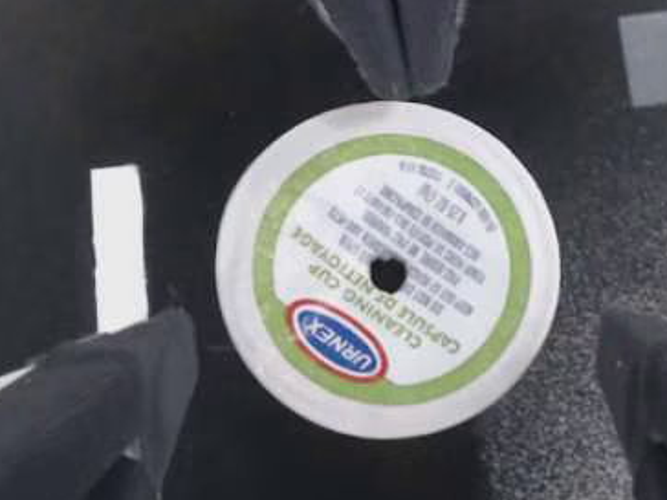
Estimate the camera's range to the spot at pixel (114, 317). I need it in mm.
About 208 mm
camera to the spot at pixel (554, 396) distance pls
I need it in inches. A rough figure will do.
About 8 in
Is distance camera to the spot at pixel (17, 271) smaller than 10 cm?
No
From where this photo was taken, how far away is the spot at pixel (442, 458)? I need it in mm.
About 199 mm
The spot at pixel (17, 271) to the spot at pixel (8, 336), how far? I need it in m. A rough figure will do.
About 0.01 m
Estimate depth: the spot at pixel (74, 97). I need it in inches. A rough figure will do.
About 9 in
